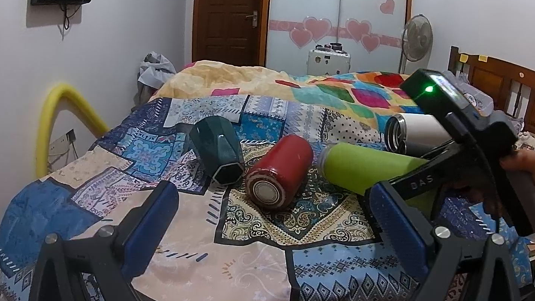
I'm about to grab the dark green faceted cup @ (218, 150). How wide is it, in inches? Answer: 2.4
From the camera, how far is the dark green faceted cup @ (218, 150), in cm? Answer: 29.3
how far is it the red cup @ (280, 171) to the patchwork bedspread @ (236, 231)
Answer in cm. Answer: 8.1
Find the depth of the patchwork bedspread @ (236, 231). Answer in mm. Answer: 219
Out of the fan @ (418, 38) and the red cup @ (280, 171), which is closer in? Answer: red cup
